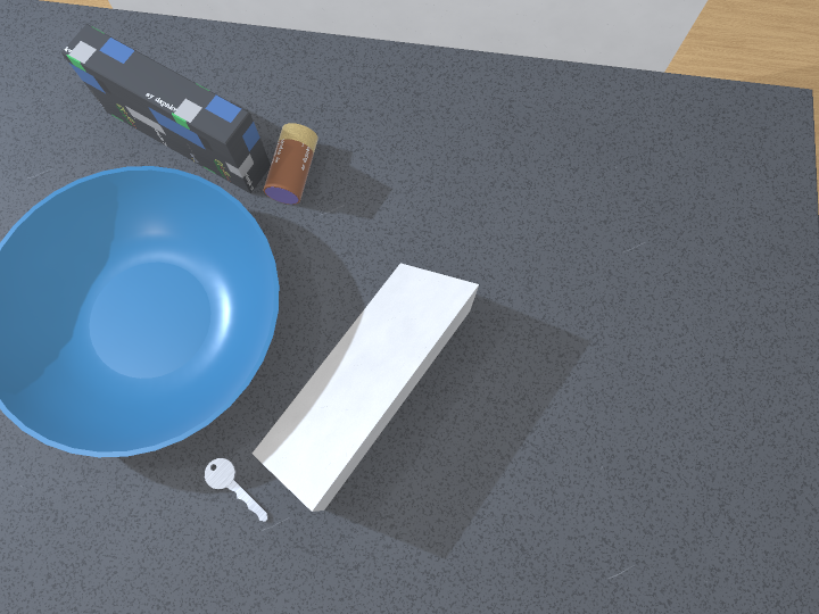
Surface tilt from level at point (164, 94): 0°
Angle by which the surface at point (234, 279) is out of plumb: 56°
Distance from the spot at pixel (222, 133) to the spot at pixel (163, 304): 122 mm
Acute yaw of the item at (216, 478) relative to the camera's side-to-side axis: 33°
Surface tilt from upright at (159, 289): 90°
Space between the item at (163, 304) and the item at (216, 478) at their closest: 32 mm
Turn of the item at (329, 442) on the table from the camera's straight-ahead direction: 35°
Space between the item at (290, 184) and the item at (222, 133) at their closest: 4 mm
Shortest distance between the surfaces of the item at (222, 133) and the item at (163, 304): 18 mm
